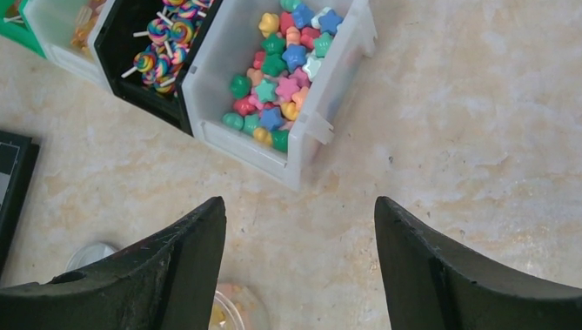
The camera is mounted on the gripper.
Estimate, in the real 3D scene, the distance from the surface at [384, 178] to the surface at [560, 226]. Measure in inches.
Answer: 5.4 inches
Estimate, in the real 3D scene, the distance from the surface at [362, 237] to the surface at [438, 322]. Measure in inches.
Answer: 10.1 inches
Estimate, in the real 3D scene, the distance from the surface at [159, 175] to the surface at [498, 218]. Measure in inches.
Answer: 13.2 inches
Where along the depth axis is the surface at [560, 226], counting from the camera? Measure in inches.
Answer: 10.9 inches
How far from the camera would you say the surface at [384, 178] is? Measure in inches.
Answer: 13.0 inches
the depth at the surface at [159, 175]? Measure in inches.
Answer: 16.5 inches
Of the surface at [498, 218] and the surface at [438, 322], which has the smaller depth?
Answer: The surface at [438, 322]
